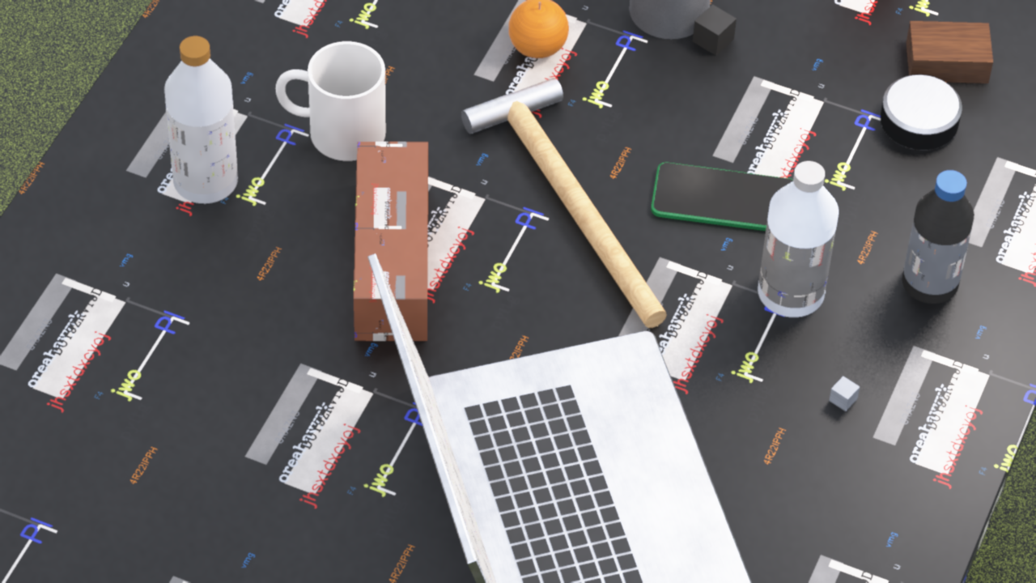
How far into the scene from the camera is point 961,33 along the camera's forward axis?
3377 mm

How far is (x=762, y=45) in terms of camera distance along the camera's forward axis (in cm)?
340.4

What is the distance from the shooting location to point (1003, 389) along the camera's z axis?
311.9 centimetres

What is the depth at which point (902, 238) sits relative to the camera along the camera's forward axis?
127.51 inches

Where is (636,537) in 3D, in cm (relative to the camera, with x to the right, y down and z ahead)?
(11.5, 23.8, 298.2)

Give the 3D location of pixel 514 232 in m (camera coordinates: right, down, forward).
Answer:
(-0.004, -0.062, 3.229)

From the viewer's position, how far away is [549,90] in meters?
3.322

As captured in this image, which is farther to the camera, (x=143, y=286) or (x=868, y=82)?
(x=868, y=82)

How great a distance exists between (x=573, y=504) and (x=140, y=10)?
1.697 meters

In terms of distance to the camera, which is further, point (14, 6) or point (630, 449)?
point (14, 6)

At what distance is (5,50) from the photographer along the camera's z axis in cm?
440.8

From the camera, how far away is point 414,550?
2.980 meters

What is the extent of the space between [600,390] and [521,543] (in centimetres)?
20.2

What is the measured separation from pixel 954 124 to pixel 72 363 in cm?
97.1

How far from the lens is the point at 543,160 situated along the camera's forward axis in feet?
10.708

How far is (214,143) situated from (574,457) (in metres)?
0.504

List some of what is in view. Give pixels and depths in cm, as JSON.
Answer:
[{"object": "cube", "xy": [714, 30], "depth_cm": 337.2}]

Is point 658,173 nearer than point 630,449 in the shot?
No
